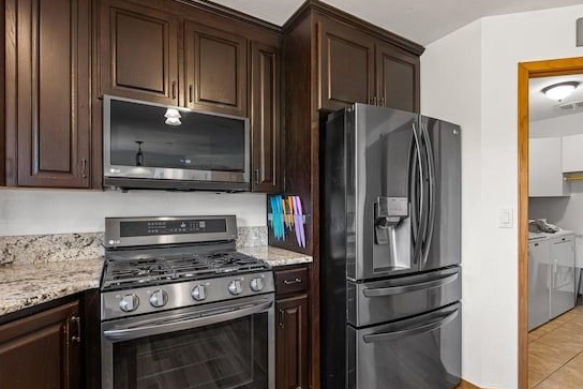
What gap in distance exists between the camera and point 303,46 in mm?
2035

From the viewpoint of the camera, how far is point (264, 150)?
218cm

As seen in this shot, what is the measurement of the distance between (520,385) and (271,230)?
1.90 m

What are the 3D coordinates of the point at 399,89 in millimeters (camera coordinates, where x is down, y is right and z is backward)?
(-777, 801, -2358)

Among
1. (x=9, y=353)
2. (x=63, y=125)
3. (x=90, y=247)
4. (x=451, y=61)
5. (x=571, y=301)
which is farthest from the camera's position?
(x=571, y=301)

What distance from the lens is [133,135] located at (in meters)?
1.76

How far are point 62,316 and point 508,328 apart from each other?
2434mm

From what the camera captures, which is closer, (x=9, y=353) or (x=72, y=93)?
(x=9, y=353)

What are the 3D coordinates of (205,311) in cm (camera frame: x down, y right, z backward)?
(55, -40, -151)

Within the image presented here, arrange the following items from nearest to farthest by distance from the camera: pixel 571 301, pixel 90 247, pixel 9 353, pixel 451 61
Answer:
pixel 9 353
pixel 90 247
pixel 451 61
pixel 571 301

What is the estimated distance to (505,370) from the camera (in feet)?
6.56

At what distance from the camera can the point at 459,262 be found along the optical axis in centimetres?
214

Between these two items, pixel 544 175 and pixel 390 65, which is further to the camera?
pixel 544 175

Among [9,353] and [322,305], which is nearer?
[9,353]

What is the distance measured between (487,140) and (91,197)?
98.3 inches

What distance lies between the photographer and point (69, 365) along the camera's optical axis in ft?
4.28

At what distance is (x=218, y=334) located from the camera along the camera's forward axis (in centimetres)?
157

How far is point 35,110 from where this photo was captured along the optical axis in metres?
1.55

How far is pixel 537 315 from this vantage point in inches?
121

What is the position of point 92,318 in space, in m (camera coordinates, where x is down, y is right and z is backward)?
(0.52, -0.83, -1.36)

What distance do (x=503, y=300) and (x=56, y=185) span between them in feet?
8.70

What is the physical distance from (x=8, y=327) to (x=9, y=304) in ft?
0.27

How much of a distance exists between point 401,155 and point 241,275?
1.13 metres
